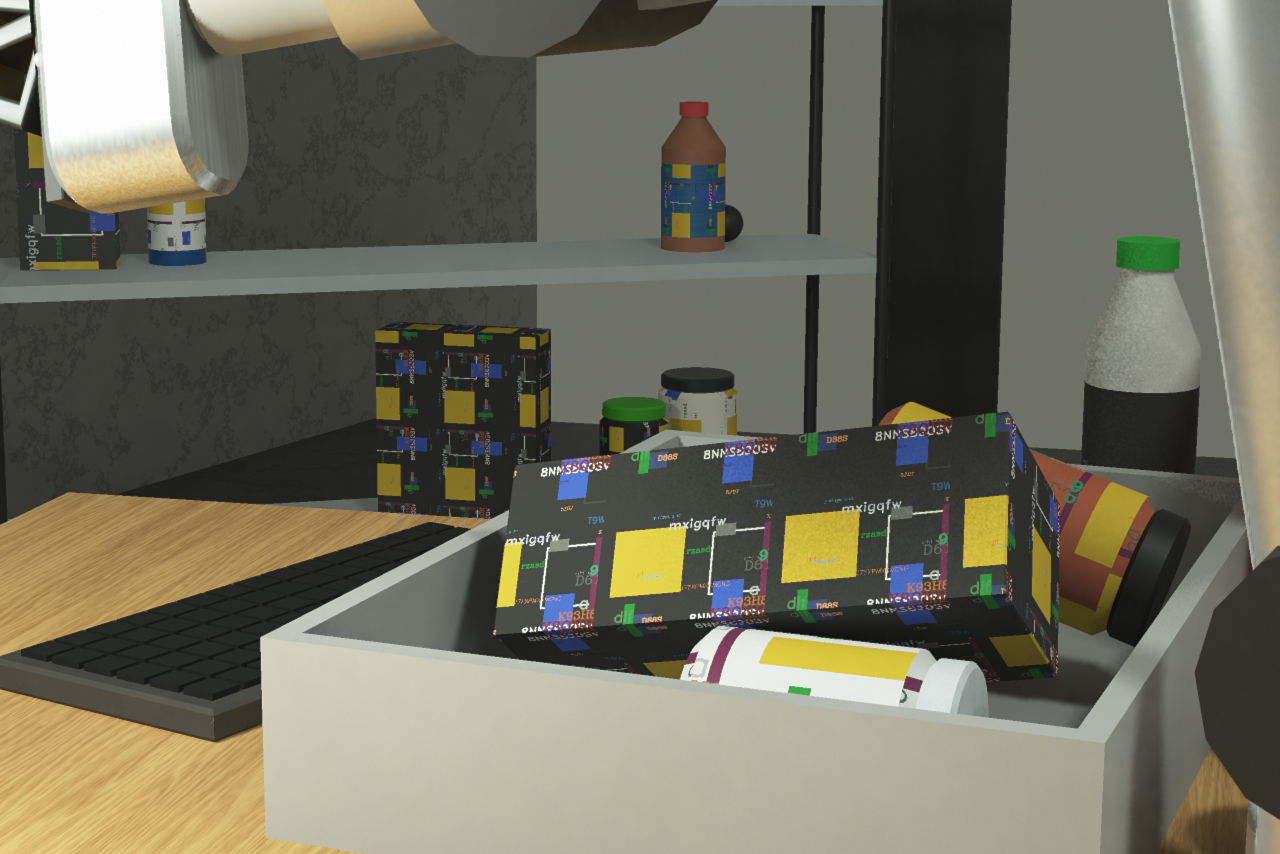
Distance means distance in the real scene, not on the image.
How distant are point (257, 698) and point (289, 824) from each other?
0.13 meters

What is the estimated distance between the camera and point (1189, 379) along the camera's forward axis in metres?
1.19

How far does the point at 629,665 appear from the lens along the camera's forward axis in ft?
3.22

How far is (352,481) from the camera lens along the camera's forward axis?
5.20 metres

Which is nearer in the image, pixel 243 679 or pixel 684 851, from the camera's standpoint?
pixel 684 851

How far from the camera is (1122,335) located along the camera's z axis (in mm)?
1192

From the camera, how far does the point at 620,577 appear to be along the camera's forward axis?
0.96 metres

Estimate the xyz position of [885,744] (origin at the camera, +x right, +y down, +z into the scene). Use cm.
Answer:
(7.9, 10.2, 79.6)

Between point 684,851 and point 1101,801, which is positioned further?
point 684,851

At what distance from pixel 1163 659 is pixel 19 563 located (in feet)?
2.12

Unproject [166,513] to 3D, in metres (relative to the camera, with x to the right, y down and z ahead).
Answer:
(-0.264, 0.048, 1.379)

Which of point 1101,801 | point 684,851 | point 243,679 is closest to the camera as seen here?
point 1101,801

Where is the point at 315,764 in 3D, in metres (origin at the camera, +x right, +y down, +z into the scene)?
(-0.115, 0.120, 0.878)

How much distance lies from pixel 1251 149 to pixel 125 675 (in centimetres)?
59.9

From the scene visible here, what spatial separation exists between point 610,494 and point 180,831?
21.1cm

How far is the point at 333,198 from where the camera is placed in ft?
18.47

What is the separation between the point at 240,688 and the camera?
3.344 ft

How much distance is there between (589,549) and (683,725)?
0.16 m

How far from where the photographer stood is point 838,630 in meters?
0.93

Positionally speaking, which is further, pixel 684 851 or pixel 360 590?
pixel 360 590

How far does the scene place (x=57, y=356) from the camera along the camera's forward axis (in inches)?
191.98

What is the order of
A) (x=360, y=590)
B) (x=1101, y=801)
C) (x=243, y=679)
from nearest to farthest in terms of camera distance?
1. (x=1101, y=801)
2. (x=360, y=590)
3. (x=243, y=679)

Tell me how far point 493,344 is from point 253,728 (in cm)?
147.3
